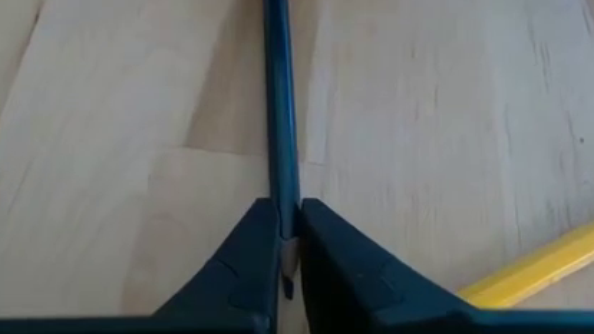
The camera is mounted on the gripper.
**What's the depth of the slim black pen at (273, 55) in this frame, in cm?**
11.6

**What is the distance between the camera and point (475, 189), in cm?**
11.1

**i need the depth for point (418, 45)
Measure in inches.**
4.9

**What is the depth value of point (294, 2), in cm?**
12.5

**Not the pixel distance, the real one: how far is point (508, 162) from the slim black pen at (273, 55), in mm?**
62

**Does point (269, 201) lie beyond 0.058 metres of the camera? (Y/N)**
Y

